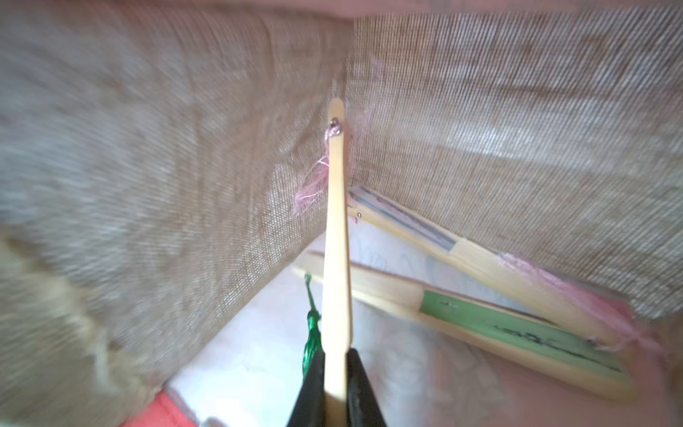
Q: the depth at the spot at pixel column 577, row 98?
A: 16.2 cm.
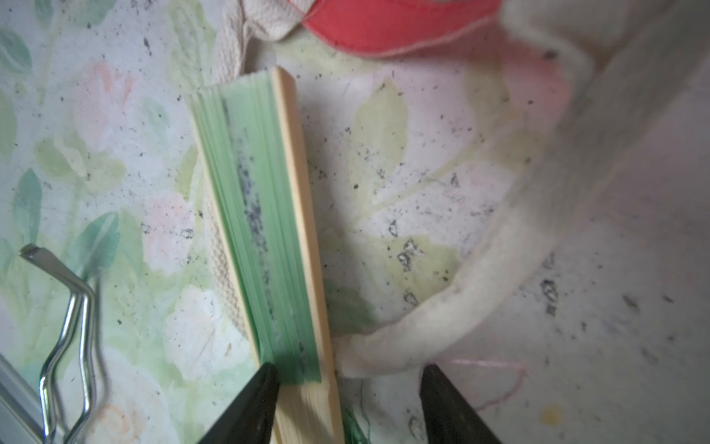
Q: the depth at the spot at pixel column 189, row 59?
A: 11.9 cm.
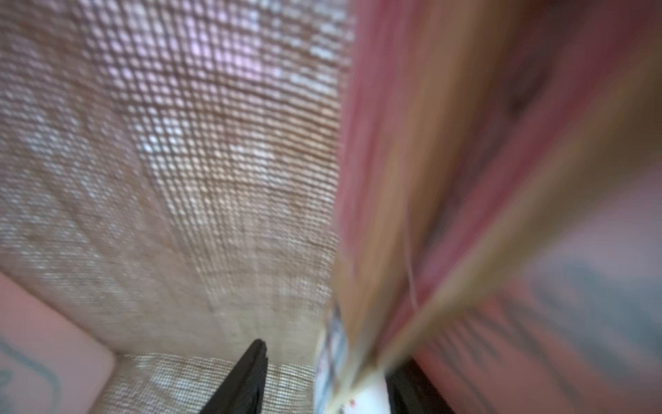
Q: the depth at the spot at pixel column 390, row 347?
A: 13.2 cm.
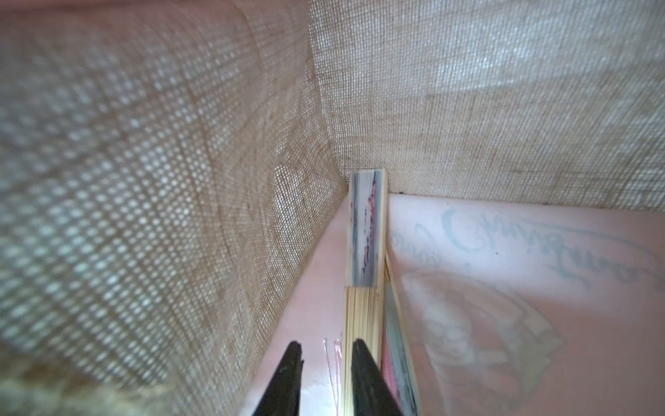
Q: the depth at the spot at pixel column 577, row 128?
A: 12.3 cm.
